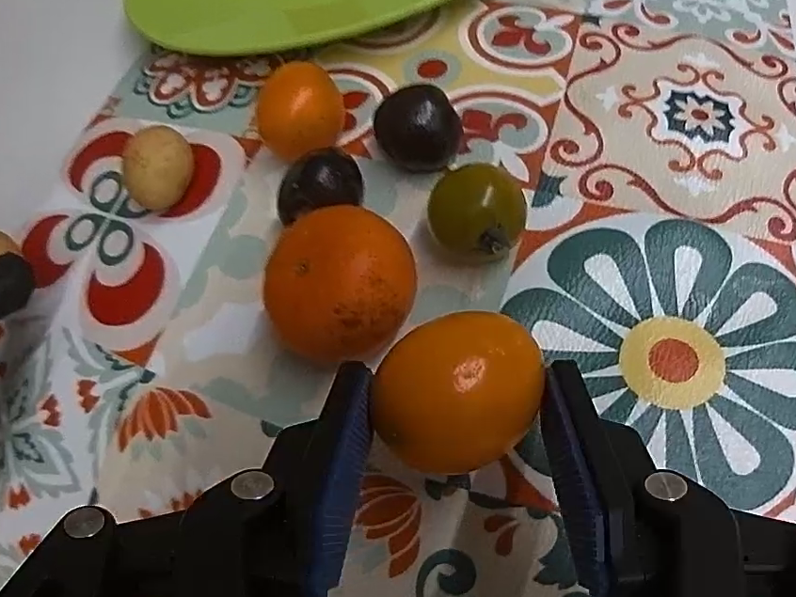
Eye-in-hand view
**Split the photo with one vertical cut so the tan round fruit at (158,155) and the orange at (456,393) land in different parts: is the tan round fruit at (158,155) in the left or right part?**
Left.

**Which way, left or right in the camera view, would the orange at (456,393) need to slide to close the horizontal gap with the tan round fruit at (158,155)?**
Left.

